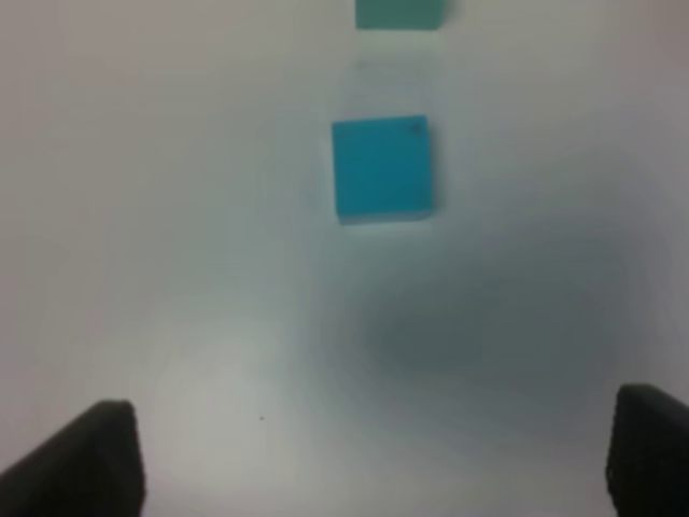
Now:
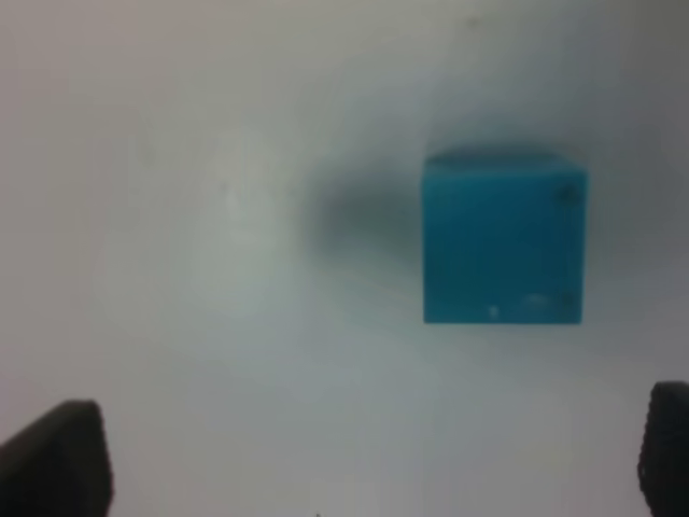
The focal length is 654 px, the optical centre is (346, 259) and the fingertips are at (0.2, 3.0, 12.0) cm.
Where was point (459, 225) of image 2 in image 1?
[355, 150]
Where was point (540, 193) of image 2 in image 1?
[401, 129]
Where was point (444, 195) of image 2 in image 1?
[345, 132]
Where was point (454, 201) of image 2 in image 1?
[352, 136]
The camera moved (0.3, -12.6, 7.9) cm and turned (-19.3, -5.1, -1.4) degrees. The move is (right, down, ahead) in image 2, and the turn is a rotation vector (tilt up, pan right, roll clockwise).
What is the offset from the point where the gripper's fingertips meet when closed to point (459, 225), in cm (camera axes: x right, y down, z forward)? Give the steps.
Match in image 1: (355, 150)
Lens distortion: small
With the camera's turn undone = (355, 150) rotated by (19.3, 5.1, 1.4) degrees = (425, -100)
Shift in y = -100 - 225 = -325 px
Pixels from centre = -100 - 259 = -359 px
Depth = (focal length × move down - pixels from centre × move ahead) / shift = (654 × (-12.6) - (-359) × 7.9) / (-325) = (-8240.4 - (-2836.1)) / (-325) = -5404.3 / (-325) = 16.6 cm
Right of the camera = (x - centre x) × depth / focal length = (459 - 346) × 16.6 / 654 = 2.9 cm
Down from the camera = (y - centre y) × depth / focal length = (225 - 259) × 16.6 / 654 = -0.9 cm
Offset = (right, down, depth) - fingertips = (2.9, -0.9, 16.6) - (0.2, 3.0, 12.0) = (2.7, -3.9, 4.6) cm
Between the fingers? no
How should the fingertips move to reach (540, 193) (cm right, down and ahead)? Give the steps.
Match in image 1: (401, 129)
Lens distortion: small
With the camera's turn undone = (401, 129) rotated by (19.3, 5.1, 1.4) degrees = (479, -128)
Shift in y = -128 - 193 = -321 px
Pixels from centre = -128 - 259 = -387 px
Depth = (focal length × move down - pixels from centre × move ahead) / shift = (654 × (-12.6) - (-387) × 7.9) / (-321) = (-8240.4 - (-3057.3)) / (-321) = -5183.1 / (-321) = 16.1 cm
Right of the camera = (x - centre x) × depth / focal length = (540 - 346) × 16.1 / 654 = 4.8 cm
Down from the camera = (y - centre y) × depth / focal length = (193 - 259) × 16.1 / 654 = -1.6 cm
Offset = (right, down, depth) - fingertips = (4.8, -1.6, 16.1) - (0.2, 3.0, 12.0) = (4.6, -4.6, 4.1) cm
Between the fingers? no
